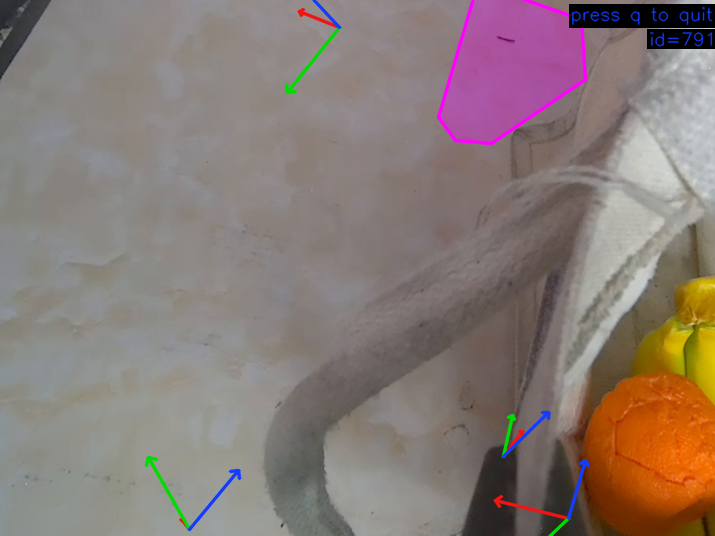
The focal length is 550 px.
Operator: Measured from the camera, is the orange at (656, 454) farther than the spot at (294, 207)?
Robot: nope
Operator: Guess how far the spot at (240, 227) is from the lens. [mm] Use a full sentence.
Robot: Looking through the camera, the spot at (240, 227) is about 339 millimetres away.
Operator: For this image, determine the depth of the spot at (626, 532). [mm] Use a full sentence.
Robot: The camera sees the spot at (626, 532) at a depth of 253 millimetres.
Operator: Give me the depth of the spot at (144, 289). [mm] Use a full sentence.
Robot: The z-distance from the camera to the spot at (144, 289) is 332 millimetres.
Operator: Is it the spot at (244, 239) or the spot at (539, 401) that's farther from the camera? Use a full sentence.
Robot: Between the spot at (244, 239) and the spot at (539, 401), the one lying at greater depth is the spot at (244, 239).
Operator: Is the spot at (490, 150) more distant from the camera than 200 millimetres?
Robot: yep
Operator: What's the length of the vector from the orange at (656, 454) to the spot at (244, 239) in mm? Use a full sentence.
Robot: The spot at (244, 239) lies at a distance from the orange at (656, 454) of about 241 millimetres.
